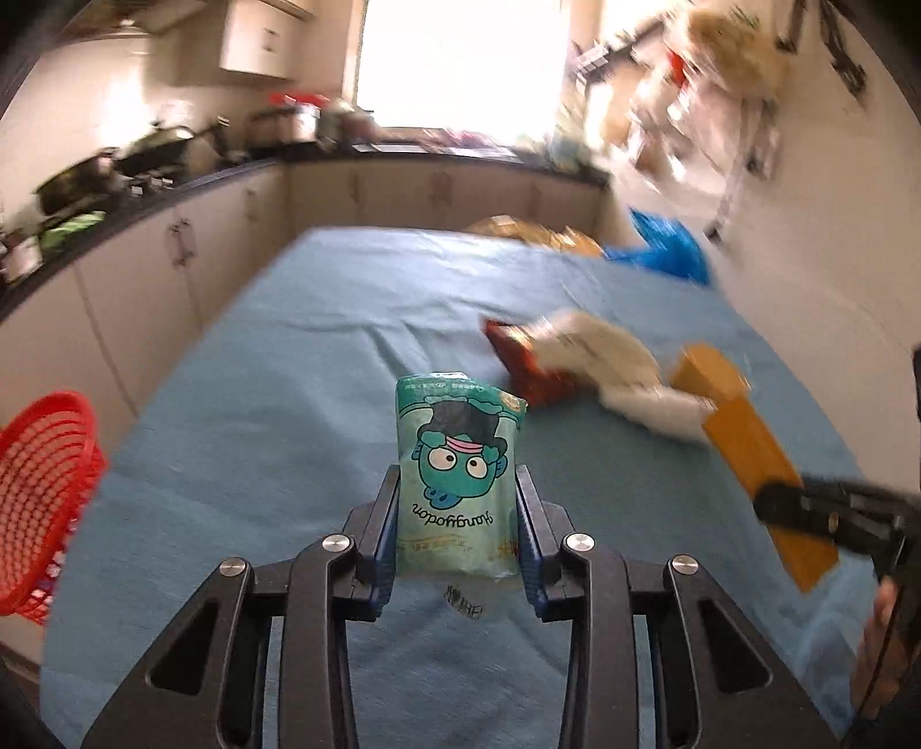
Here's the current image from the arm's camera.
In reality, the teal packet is 4 centimetres wide.
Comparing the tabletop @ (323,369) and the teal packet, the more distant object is the tabletop.
